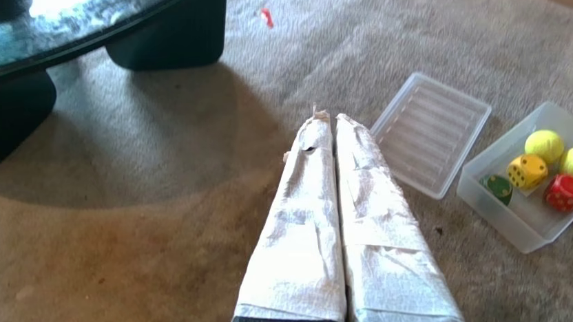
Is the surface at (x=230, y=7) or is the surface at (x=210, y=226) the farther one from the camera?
the surface at (x=230, y=7)
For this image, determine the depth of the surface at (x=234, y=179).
85.4 cm
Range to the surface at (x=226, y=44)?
106.6 cm
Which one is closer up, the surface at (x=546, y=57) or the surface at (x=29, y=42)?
the surface at (x=29, y=42)
